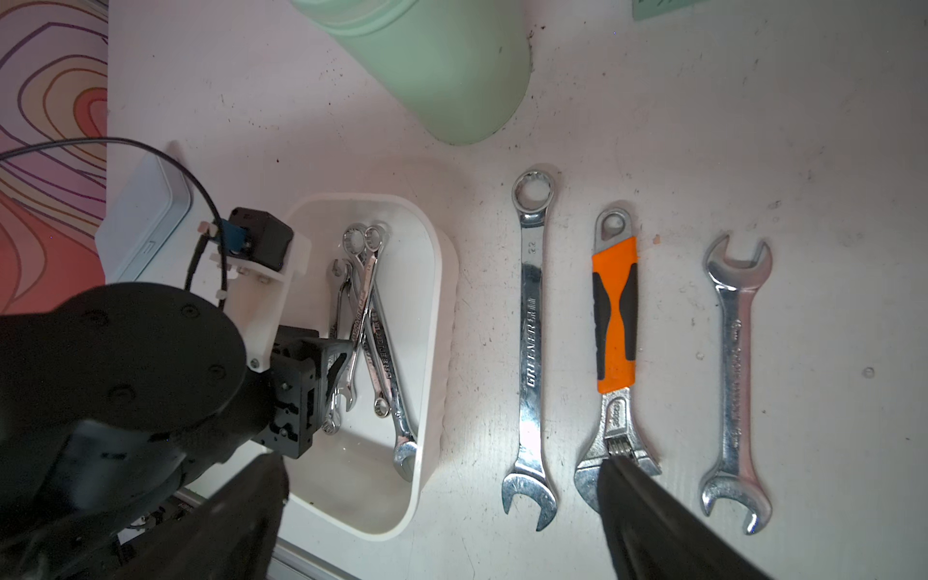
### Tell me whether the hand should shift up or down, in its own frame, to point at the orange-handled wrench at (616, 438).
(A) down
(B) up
(A)

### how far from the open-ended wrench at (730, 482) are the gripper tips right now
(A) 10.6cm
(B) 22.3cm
(B)

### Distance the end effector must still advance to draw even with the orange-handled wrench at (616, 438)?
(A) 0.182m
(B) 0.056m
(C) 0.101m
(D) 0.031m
(C)

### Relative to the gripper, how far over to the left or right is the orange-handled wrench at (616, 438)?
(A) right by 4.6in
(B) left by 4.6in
(A)

